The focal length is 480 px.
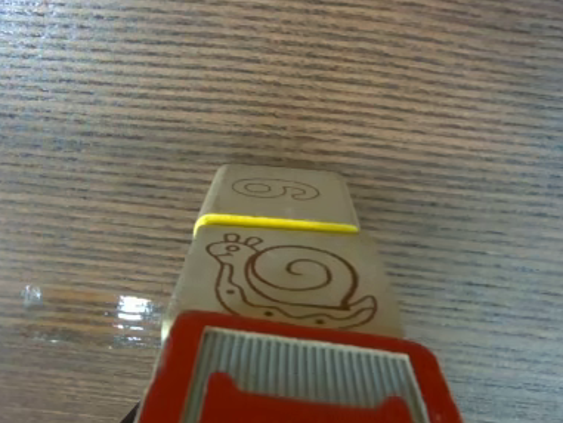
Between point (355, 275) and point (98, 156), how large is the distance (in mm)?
72

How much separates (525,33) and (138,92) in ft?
0.28

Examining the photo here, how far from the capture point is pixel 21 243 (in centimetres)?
12.4

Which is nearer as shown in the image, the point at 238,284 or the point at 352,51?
the point at 238,284

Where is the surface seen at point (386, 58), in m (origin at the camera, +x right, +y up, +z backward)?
(0.023, 0.033, -0.104)

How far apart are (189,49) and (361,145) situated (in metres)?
0.04

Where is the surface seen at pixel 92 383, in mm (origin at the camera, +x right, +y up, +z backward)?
(-56, -51, -142)

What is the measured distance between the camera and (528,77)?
0.10 m

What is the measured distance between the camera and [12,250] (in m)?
0.12

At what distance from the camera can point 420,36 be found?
10.2 cm

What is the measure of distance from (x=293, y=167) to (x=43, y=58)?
6.2 cm

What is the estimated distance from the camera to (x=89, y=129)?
11.2 cm

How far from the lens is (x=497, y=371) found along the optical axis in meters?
0.14

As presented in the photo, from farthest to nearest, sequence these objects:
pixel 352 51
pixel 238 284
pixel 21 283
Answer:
pixel 21 283 > pixel 352 51 > pixel 238 284

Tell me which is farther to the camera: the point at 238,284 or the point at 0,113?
the point at 0,113

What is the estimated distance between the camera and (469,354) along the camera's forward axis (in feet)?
0.44

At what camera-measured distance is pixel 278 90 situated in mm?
107

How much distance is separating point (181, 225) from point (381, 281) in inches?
2.44

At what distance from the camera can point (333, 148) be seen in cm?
11.2

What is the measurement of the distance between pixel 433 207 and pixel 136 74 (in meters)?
0.08

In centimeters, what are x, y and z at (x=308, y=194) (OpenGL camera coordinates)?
(0.5, 0.3, -9.9)

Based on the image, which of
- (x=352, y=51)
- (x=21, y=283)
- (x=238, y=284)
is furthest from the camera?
(x=21, y=283)
